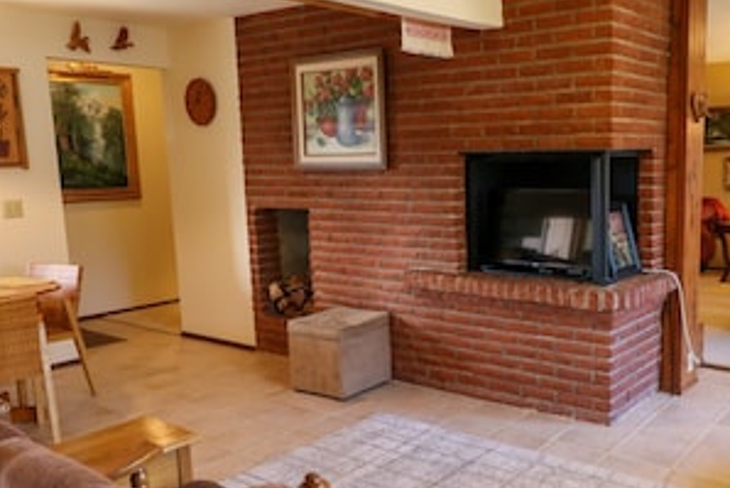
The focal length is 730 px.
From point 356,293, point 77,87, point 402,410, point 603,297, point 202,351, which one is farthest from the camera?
point 77,87

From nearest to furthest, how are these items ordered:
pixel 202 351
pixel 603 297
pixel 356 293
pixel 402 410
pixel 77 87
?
1. pixel 603 297
2. pixel 402 410
3. pixel 356 293
4. pixel 202 351
5. pixel 77 87

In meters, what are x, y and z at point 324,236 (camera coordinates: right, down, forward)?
(-0.22, -0.04, 4.83)

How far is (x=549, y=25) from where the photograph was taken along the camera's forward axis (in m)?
3.50

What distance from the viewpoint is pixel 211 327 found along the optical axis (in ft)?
19.0

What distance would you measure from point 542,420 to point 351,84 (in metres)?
2.24

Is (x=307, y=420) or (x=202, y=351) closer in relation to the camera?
(x=307, y=420)

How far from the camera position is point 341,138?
179 inches

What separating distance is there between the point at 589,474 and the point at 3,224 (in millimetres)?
4026

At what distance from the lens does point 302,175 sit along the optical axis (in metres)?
4.94

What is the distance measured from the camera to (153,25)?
559cm

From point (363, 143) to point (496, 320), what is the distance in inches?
52.6

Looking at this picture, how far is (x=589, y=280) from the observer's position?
137 inches

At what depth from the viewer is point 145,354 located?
18.1ft

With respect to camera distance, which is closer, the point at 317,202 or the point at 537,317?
the point at 537,317

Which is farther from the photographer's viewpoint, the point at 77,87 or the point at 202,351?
the point at 77,87

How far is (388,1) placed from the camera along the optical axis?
128 inches

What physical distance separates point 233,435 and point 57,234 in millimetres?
2375

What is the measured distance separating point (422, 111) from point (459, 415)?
1.69 meters

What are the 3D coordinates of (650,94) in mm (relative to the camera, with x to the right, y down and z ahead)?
(1460, -764, 3568)

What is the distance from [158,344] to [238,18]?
7.98 ft

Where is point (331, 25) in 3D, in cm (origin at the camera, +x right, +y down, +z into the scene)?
(-16, -130, 458)

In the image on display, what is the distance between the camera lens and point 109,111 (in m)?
7.04
